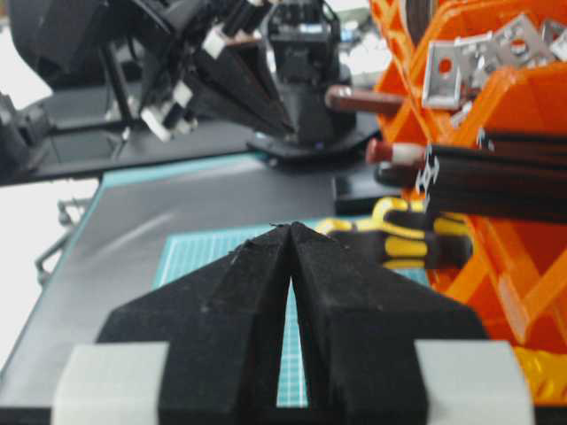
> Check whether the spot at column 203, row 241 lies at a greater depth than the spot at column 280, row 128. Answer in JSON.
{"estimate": true}
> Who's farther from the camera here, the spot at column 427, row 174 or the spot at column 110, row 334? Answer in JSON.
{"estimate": "spot at column 427, row 174"}
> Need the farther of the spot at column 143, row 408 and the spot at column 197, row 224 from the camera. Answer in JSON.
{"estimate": "spot at column 197, row 224"}
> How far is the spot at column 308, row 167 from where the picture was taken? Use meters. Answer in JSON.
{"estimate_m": 0.743}
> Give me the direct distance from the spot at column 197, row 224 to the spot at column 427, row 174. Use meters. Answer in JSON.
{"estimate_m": 0.491}
